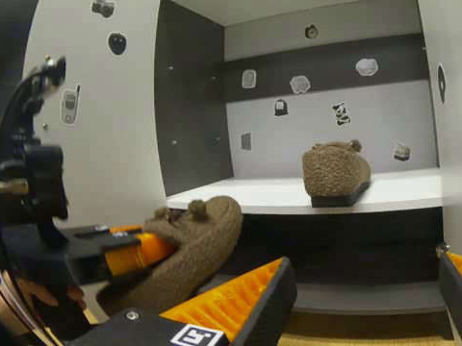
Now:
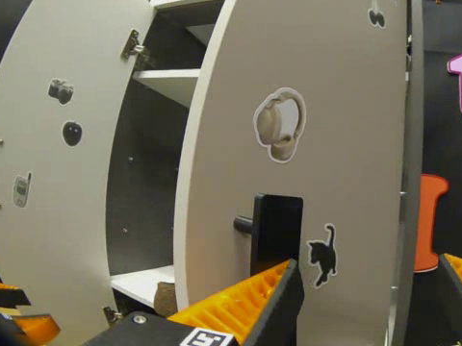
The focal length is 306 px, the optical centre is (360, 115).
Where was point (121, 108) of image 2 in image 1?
[158, 19]
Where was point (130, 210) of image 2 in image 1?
[176, 123]
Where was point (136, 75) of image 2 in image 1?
out of view
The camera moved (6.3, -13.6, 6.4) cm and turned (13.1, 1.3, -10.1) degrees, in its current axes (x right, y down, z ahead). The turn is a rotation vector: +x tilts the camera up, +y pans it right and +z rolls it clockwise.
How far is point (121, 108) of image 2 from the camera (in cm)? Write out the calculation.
Same point in image 1: (158, 19)
Lens distortion: too large to triangulate
Estimated depth ≈ 41.1 cm
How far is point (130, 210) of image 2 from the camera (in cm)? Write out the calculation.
Same point in image 1: (176, 123)
Lens distortion: too large to triangulate
Estimated depth ≈ 43.0 cm
